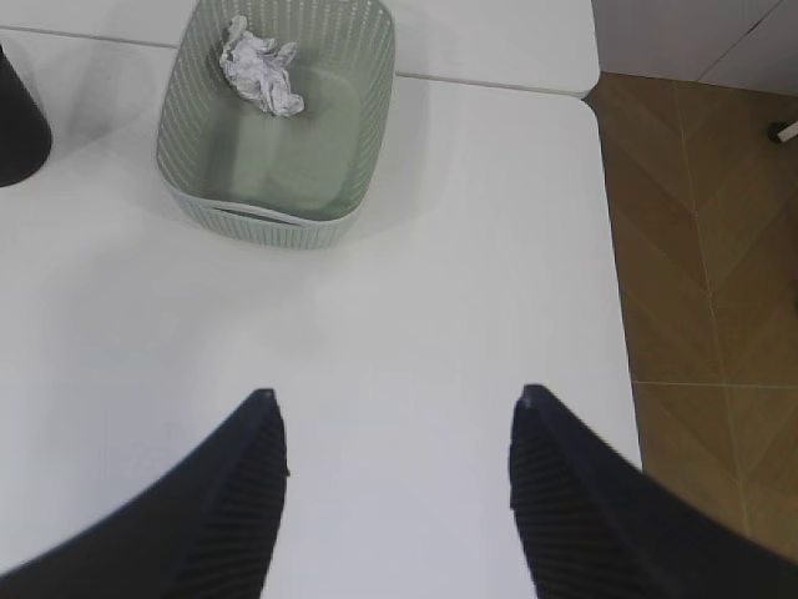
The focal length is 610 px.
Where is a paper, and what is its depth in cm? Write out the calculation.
Position in the image: (261, 65)
Opposite edges: (247, 101), (277, 46)
Apparent span = √((277 − 247)² + (101 − 46)²) = 63 px
Real span ≈ 5.4 cm
Depth = focal length × real span / apparent span = 610 × 5.4 / 63 = 52.3 cm
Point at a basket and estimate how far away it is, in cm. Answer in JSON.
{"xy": [201, 164], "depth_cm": 50.0}
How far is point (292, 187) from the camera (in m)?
0.521
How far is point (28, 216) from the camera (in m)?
0.474
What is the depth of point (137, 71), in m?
0.531
